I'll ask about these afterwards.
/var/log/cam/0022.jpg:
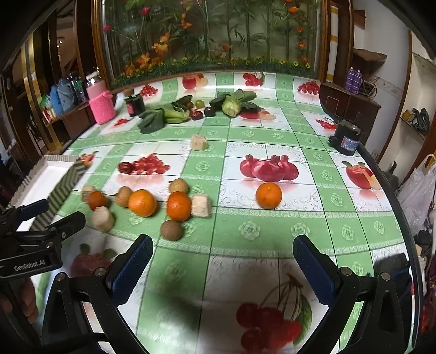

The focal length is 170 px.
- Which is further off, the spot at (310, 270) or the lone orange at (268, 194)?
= lone orange at (268, 194)
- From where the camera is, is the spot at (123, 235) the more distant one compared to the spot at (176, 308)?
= yes
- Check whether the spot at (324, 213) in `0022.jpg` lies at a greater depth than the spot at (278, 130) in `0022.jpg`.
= no
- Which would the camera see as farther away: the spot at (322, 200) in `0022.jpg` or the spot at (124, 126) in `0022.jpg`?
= spot at (124, 126) in `0022.jpg`
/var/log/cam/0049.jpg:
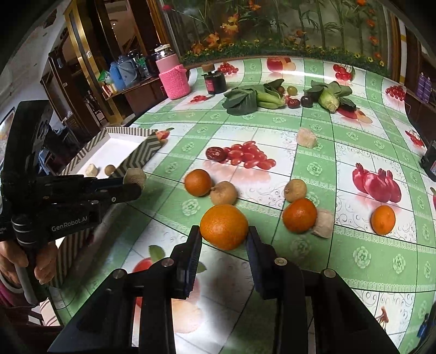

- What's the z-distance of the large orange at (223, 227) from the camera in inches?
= 4.0
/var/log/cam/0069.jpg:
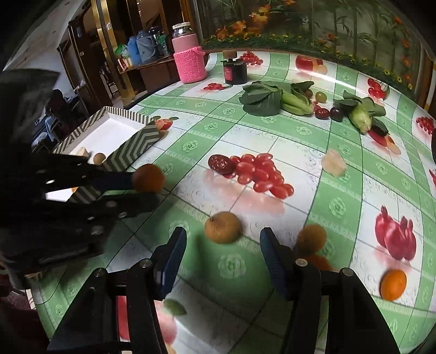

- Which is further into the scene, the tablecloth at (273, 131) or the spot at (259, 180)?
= tablecloth at (273, 131)
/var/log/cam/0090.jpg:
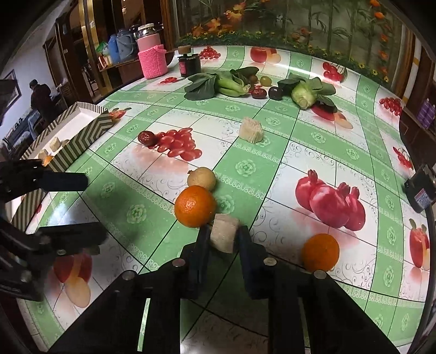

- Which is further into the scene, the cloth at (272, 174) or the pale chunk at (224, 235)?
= cloth
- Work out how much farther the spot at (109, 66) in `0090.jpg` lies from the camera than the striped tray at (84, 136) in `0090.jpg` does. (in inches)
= 37.3
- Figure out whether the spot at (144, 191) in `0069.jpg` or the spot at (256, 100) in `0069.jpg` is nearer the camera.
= spot at (144, 191) in `0069.jpg`
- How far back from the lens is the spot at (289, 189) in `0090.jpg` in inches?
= 6.0
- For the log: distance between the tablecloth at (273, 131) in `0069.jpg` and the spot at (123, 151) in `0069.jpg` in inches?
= 8.1
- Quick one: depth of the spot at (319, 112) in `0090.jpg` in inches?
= 9.7
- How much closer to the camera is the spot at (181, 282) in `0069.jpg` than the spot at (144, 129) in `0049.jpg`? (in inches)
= 6.1
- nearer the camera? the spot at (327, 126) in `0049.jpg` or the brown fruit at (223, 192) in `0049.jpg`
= brown fruit at (223, 192) in `0049.jpg`
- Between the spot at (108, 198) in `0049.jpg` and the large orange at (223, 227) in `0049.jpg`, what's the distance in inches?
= 4.3
